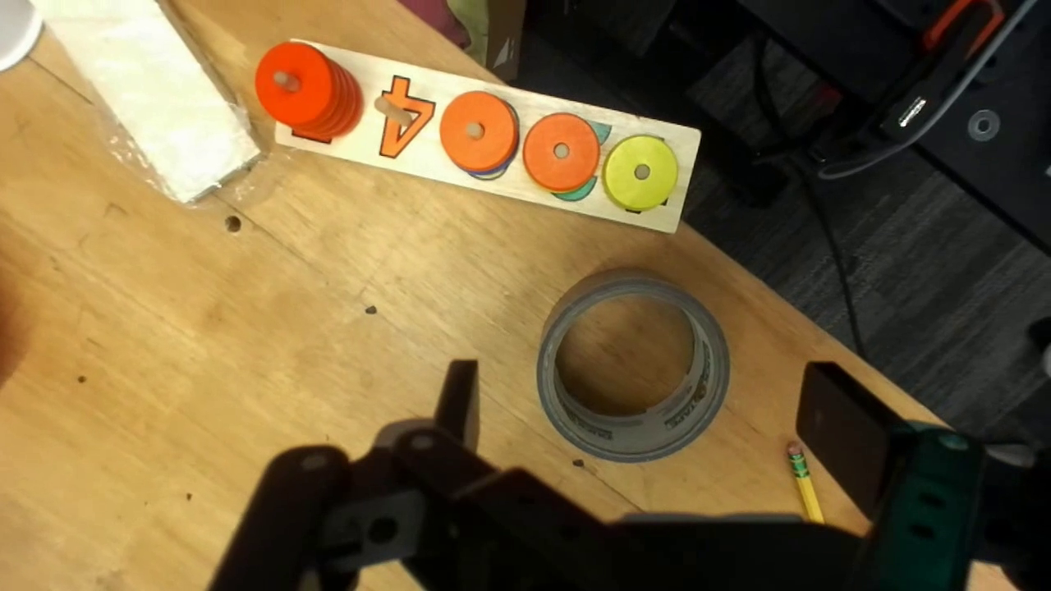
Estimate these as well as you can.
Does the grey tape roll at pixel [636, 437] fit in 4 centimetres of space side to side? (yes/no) no
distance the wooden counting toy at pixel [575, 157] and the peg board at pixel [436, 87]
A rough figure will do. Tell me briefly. Roughly 8 centimetres.
